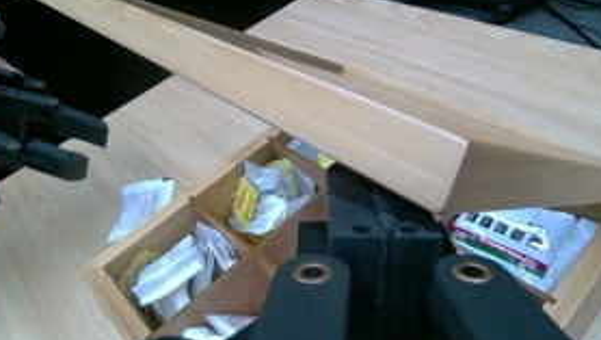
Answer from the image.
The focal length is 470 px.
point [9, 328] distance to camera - 374 mm.
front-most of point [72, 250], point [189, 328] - Point [189, 328].
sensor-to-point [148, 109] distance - 556 mm.
